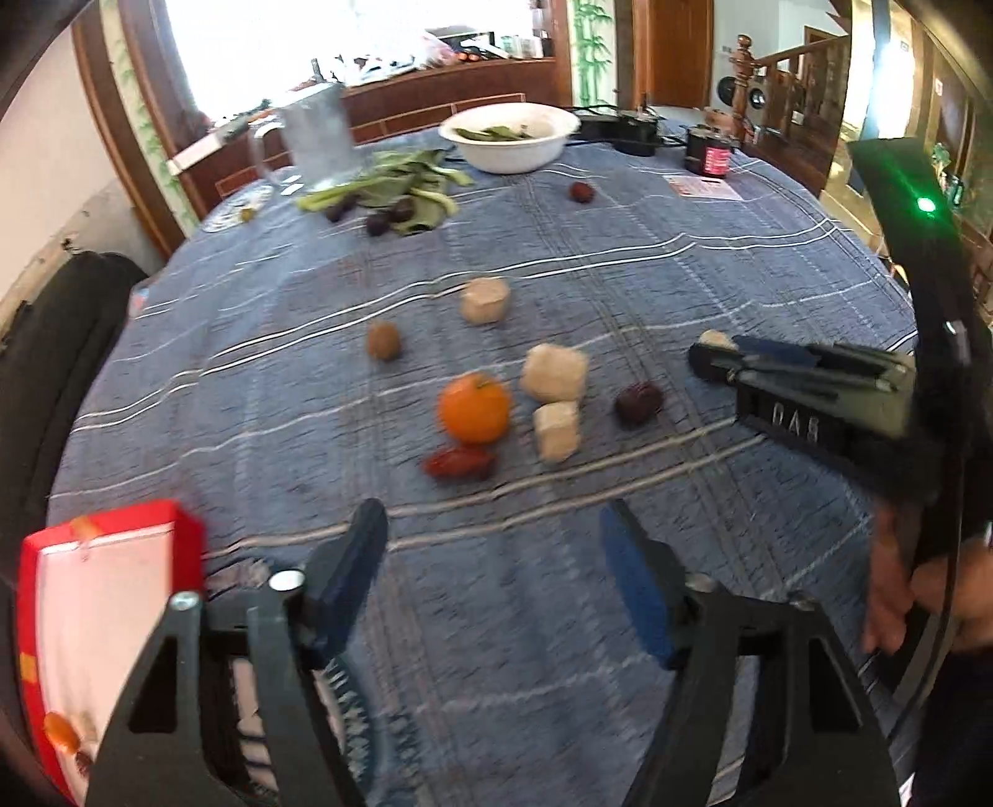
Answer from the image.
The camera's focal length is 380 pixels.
The orange seen at (473, 405) measures 3.2 centimeters across.
In this photo, of the small brown round fruit seen at (384, 346) and the orange seen at (473, 405), the one closer to the camera is the orange.
